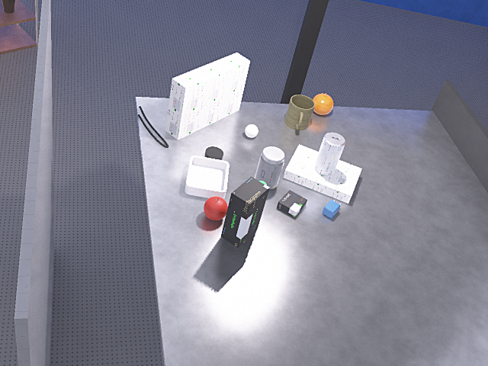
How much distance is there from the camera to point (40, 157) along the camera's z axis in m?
1.35

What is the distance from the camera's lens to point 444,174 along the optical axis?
2.10 m

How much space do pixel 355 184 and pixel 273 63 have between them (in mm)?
2164

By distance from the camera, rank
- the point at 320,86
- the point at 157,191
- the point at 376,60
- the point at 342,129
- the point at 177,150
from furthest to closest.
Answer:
the point at 376,60 > the point at 320,86 > the point at 342,129 > the point at 177,150 > the point at 157,191

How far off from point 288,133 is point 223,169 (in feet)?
1.05

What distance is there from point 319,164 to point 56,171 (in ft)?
4.75

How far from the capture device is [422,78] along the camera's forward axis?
416.6 centimetres

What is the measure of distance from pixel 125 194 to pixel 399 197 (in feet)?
4.41

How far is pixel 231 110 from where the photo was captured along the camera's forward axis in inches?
83.12

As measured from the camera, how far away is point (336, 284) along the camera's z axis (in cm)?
164.8

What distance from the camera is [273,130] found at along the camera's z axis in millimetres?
2101

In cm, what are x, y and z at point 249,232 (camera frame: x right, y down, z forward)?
(1.5, 13.5, 169.1)

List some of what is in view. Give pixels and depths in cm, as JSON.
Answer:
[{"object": "box", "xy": [206, 94], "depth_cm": 194.1}]

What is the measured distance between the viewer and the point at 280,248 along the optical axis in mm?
1707

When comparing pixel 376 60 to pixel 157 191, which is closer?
pixel 157 191

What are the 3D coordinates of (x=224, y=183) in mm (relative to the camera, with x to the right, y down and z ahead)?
(-57, 1, 1840)

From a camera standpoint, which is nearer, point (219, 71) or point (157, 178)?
point (157, 178)

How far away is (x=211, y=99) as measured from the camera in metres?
1.98
